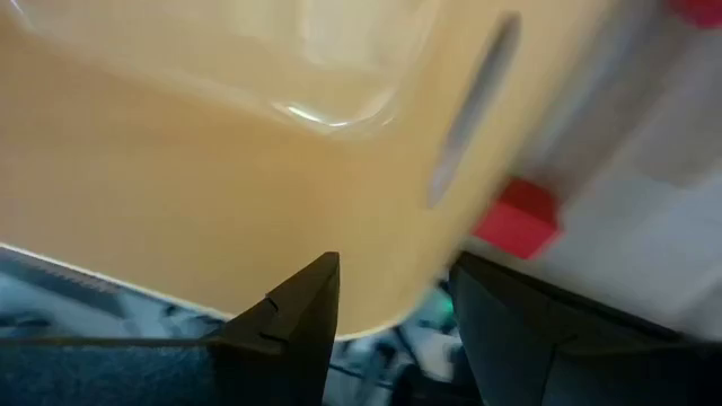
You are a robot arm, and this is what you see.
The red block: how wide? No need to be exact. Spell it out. thirty-eight millimetres
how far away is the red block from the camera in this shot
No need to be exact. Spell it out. one hundred ninety-two millimetres
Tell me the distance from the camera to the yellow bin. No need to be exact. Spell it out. one hundred eighty-five millimetres
